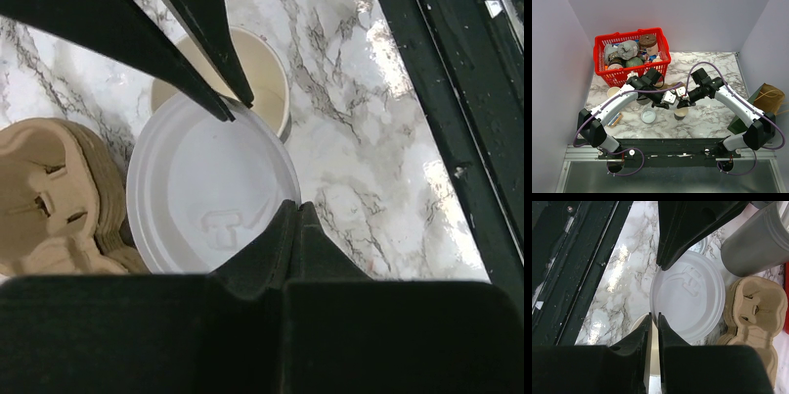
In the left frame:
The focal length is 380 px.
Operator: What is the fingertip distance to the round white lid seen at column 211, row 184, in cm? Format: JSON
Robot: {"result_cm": 4.4}
